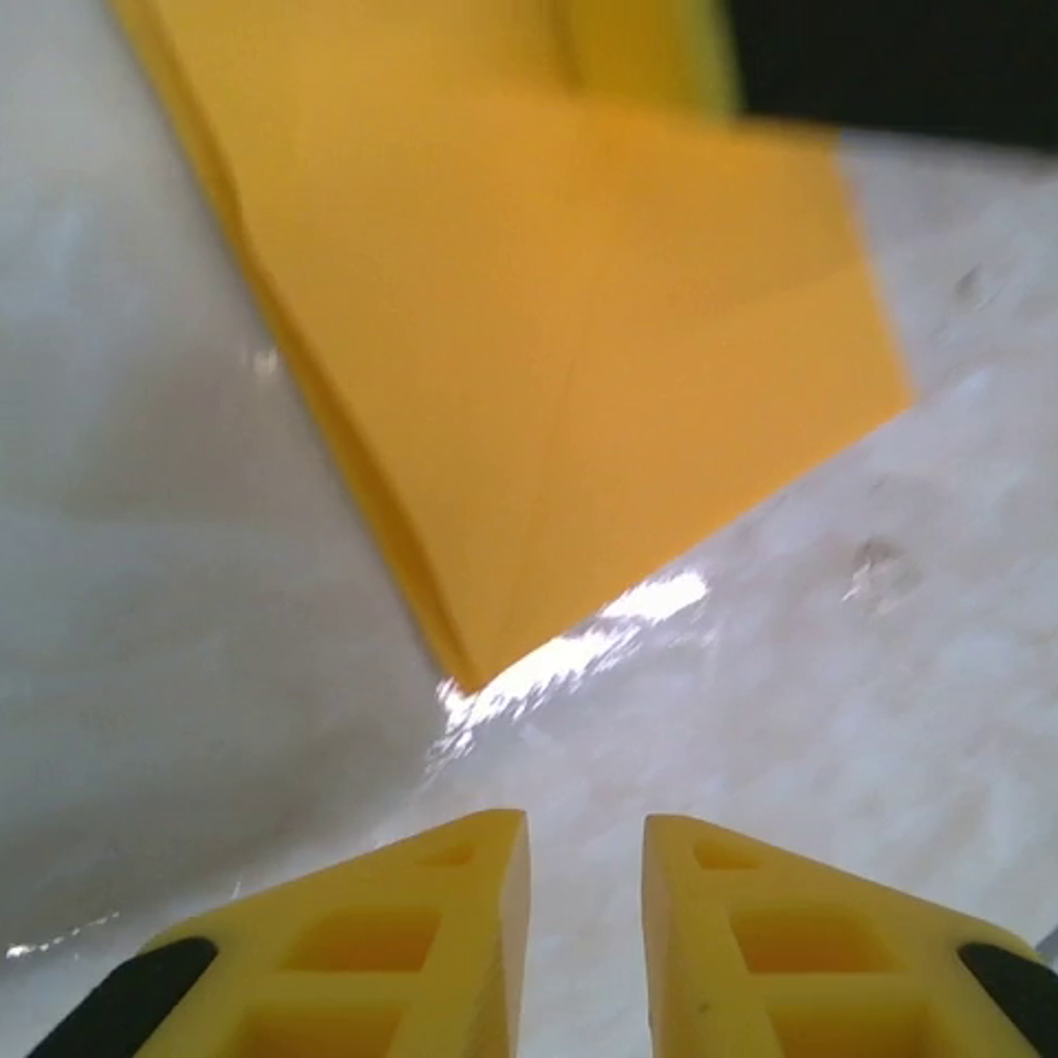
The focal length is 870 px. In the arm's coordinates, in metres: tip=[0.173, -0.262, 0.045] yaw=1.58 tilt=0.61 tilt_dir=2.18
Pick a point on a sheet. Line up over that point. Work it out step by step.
Sheet: pixel (574, 331)
Spot straight below the gripper: (461, 745)
Offset right in the picture: about 0.018 m
Offset up in the picture: about 0.059 m
Picture right, in the arm's axes = (cos(yaw), sin(yaw)) = (cos(1.58), sin(1.58)) = (-0.009, 1.000)
Picture up, in the arm's axes = (-sin(yaw), cos(yaw)) = (-1.000, -0.009)
Move = offset right * picture right + offset up * picture up = 0.018 * (-0.009, 1.000) + 0.059 * (-1.000, -0.009) = (-0.059, 0.017) m
Target = tip + move = (0.173, -0.262) + (-0.059, 0.017) = (0.114, -0.245) m
Length of the move = sqrt((-0.059)^2 + 0.017^2) = 0.061 m
Lined up already (within 0.02 m)? 0.061 >= 0.02, so no
